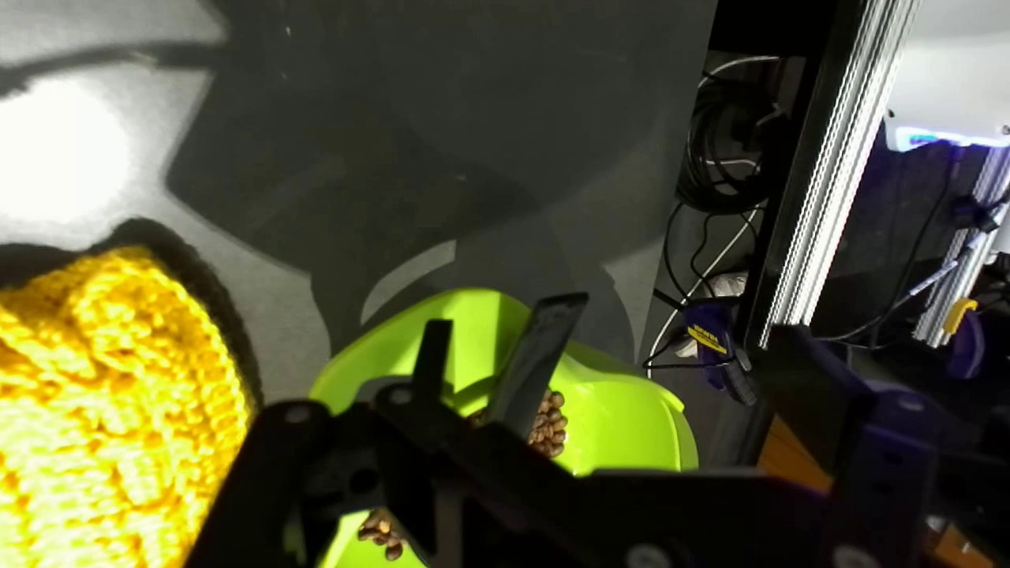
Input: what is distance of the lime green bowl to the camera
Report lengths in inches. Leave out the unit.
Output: 12.1
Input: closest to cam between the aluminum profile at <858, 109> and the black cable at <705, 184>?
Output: aluminum profile
